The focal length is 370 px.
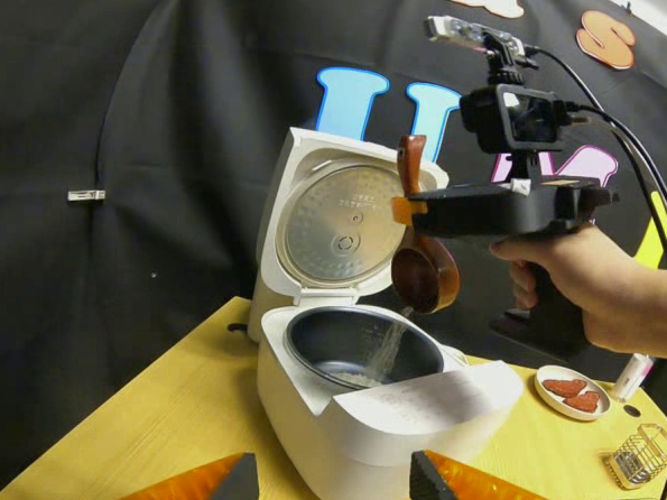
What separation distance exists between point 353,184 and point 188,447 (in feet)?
1.40

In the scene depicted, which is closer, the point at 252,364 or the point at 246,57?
the point at 252,364

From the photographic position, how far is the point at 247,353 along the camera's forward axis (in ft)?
2.02

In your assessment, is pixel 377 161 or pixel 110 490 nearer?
pixel 110 490

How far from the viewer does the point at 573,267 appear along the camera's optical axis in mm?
183

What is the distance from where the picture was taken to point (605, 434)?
47.1 cm

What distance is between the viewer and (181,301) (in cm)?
89.0

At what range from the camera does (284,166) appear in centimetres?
39.3

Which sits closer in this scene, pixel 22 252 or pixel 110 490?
pixel 110 490

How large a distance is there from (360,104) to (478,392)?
71.3 cm

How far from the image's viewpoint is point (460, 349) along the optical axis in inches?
33.24

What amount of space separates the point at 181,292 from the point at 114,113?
57.4 cm

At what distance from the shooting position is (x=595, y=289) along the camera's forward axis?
0.17 m

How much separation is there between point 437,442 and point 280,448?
0.23 meters

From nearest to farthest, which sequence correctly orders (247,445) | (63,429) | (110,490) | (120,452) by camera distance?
(110,490), (120,452), (247,445), (63,429)

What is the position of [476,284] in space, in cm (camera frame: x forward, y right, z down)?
(81.0, 34.5, 8.6)

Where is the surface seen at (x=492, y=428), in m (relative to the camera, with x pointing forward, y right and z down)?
(0.310, 0.173, 0.210)

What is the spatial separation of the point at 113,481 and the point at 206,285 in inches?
25.92

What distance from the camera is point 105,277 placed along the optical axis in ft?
2.66

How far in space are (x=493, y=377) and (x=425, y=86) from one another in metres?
0.71

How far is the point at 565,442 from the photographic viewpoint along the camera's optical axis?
452 mm

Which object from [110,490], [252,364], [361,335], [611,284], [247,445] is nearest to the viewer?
[611,284]

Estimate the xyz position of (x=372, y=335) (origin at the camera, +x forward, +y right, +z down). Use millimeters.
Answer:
(530, 61, 148)
